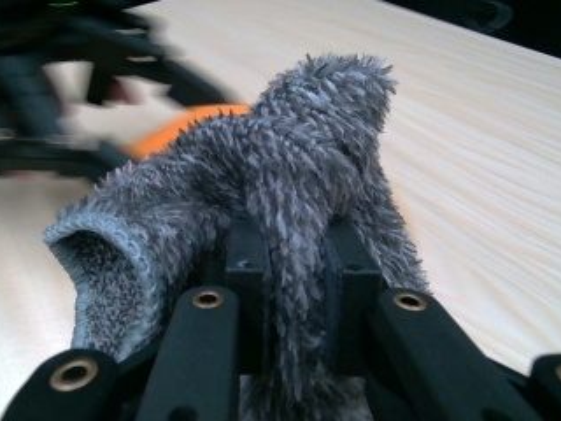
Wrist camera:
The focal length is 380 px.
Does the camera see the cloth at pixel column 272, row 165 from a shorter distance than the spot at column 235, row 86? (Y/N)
Y
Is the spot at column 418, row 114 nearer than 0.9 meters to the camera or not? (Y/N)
Y
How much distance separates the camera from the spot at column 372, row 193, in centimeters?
9.8
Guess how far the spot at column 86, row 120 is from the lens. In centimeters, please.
31.6
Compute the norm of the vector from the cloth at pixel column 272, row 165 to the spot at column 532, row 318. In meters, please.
0.201
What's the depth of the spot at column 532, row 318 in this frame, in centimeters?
21.3
